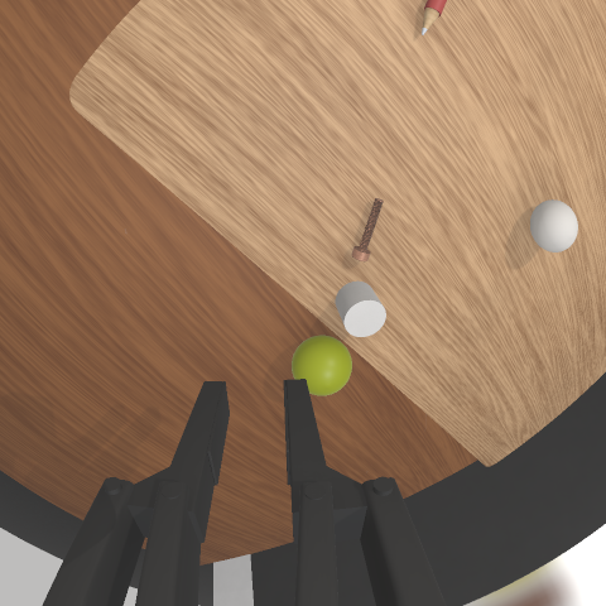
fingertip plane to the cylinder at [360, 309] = 10.1 cm
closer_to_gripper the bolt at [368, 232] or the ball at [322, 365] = The ball
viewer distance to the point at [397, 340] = 26.9 cm
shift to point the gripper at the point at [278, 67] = Right: 0.9 cm, up: 13.7 cm
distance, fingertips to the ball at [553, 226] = 22.8 cm
